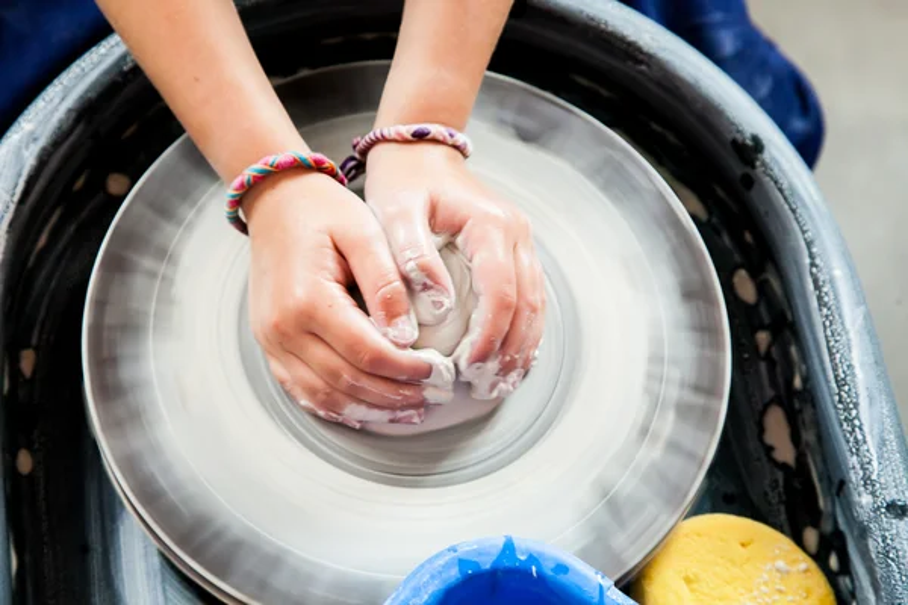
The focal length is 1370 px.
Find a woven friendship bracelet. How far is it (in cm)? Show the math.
Pixel: (401, 135)
Opposite edges: (341, 164), (465, 135)
Size in pixels = sqrt((465 - 341)**2 + (164 - 135)**2) = 127 px
True size ~ 6.3 cm
Distance = focal length * true size / size in pixels = 1370 * 6.3 / 127 = 68.0 cm
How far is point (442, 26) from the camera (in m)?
0.68
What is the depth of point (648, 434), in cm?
67.3
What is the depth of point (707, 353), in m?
0.70
